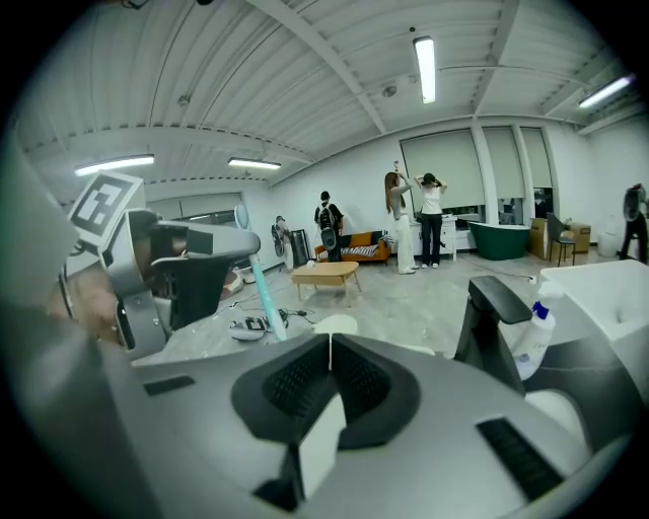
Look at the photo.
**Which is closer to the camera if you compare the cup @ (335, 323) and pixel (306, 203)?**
cup @ (335, 323)

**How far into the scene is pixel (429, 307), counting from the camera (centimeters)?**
144

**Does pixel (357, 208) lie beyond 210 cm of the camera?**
yes

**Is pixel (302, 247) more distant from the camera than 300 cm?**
yes

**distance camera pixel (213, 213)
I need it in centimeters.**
356

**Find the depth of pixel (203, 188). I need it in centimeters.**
314

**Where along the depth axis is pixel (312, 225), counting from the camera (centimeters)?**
447

